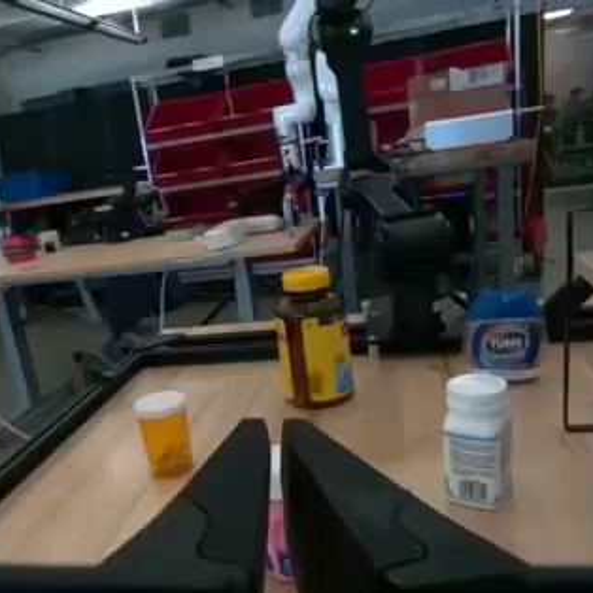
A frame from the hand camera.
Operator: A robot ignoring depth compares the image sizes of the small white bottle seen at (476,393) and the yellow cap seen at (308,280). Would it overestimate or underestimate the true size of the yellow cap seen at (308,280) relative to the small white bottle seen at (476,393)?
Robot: underestimate
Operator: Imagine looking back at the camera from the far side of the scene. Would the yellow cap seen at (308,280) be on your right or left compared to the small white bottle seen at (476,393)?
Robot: right
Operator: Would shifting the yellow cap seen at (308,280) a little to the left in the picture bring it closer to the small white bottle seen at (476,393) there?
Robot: no
